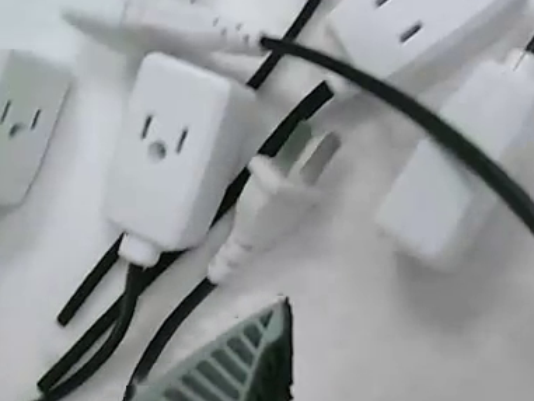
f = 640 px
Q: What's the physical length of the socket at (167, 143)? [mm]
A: 47 mm
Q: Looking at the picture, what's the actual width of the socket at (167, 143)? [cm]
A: 3.1 cm
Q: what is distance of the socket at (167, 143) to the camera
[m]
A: 0.160 m
